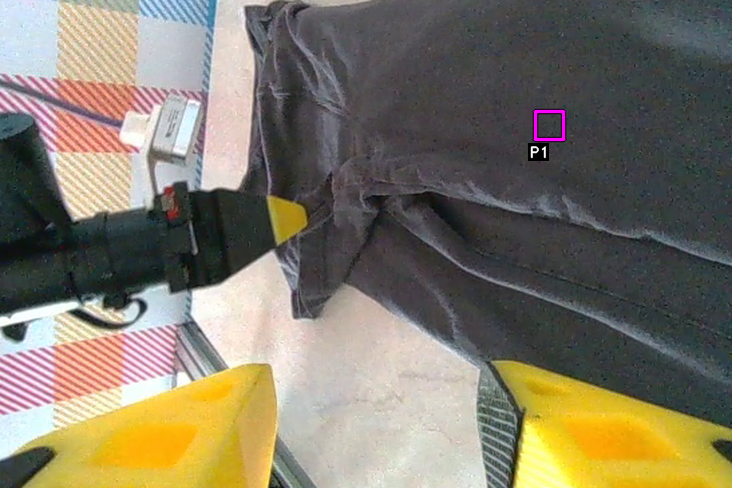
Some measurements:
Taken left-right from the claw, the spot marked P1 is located 9.3 centimetres to the right.
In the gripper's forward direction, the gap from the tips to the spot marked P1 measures 19.8 centimetres.
